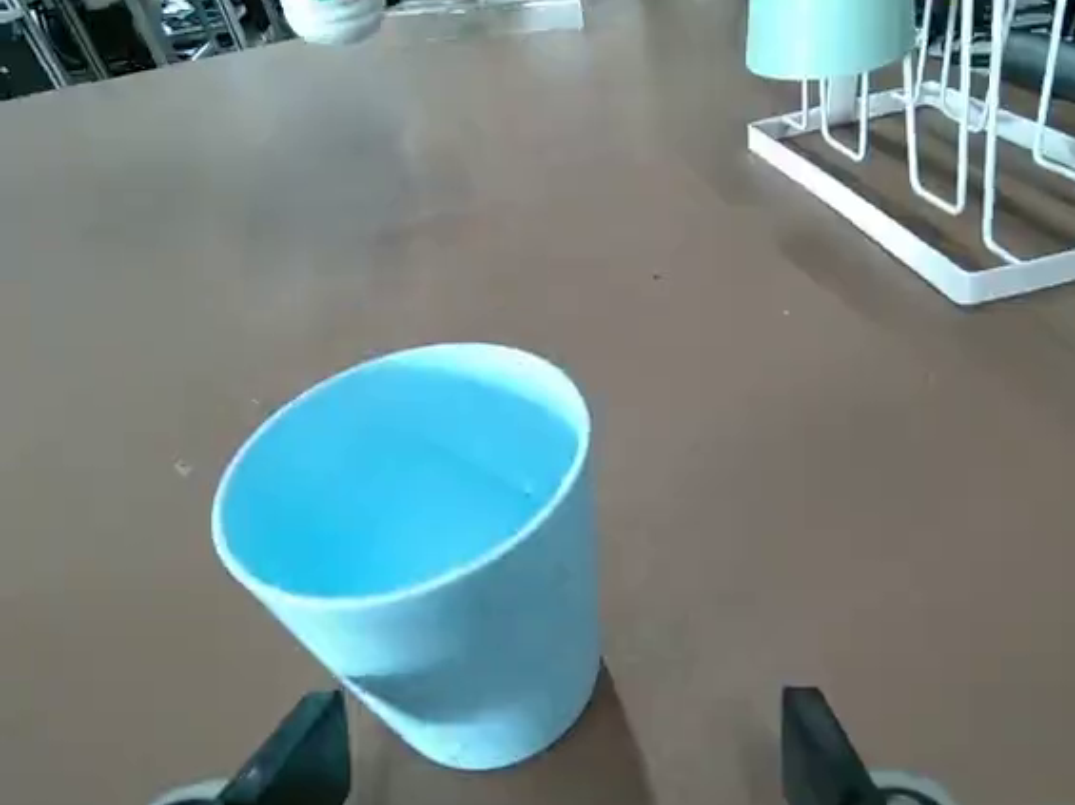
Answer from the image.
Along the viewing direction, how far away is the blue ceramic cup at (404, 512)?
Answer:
roughly 0.193 meters
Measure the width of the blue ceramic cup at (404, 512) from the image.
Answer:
roughly 0.097 meters
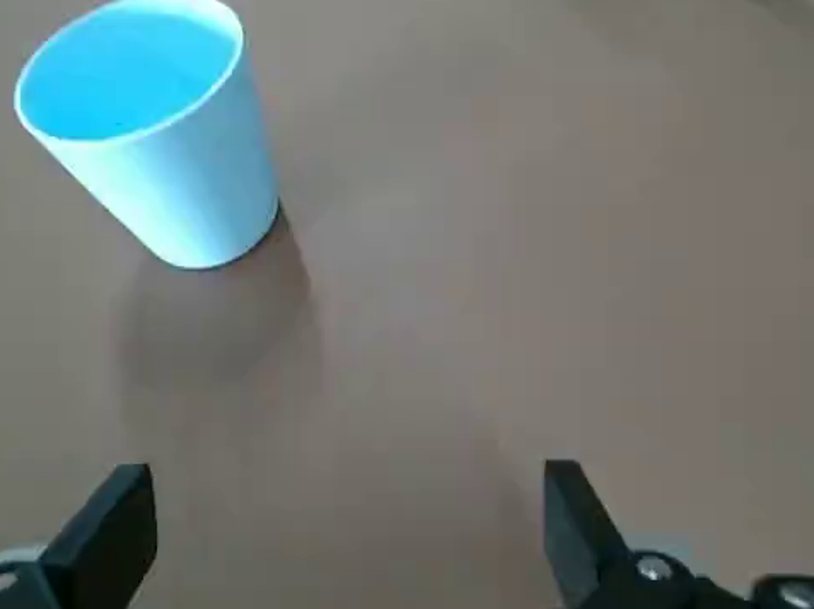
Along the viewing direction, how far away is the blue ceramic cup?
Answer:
roughly 0.260 meters
